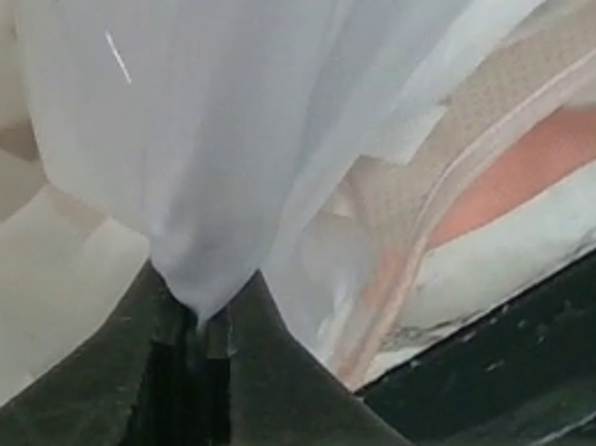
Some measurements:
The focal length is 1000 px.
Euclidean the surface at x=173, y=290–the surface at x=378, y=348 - 0.207 m
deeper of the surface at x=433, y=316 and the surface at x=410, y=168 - the surface at x=433, y=316
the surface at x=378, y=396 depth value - 0.358 m
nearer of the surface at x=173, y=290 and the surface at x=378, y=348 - the surface at x=173, y=290
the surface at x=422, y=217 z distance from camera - 0.298 m
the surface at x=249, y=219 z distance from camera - 0.141 m
